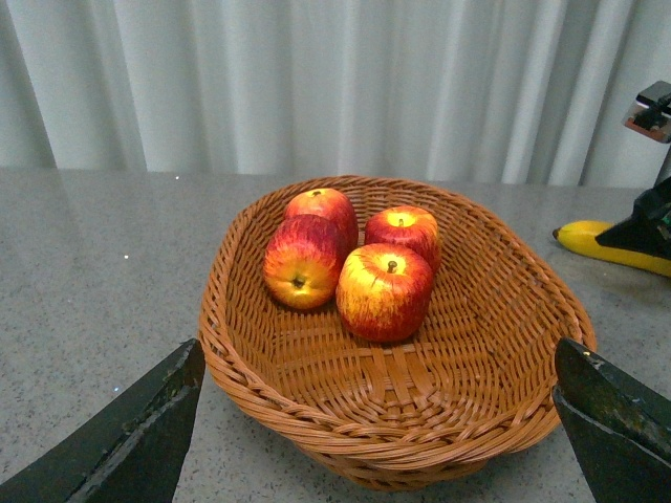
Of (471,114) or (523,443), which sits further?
(471,114)

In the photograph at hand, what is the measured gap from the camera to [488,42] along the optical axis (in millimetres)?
589

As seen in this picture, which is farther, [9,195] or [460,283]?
[9,195]

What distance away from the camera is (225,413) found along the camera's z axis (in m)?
0.26

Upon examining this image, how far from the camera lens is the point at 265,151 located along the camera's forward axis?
0.67 m

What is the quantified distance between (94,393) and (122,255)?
0.657 feet

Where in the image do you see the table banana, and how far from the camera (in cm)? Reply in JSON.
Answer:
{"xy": [582, 239], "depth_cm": 44.9}

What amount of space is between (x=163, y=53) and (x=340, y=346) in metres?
0.53

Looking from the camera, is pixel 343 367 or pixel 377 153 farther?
pixel 377 153

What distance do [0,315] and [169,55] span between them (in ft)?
1.41

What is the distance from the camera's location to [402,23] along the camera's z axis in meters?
0.59

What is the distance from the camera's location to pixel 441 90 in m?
0.61

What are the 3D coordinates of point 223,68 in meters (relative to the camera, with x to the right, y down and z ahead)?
(-0.163, -0.276, 0.608)

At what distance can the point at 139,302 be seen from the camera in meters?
0.37

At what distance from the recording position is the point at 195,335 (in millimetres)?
330

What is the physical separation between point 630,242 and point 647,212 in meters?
0.04

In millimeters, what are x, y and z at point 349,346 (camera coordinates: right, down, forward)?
(10, 64, 305)

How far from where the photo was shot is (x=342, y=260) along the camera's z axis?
325 millimetres
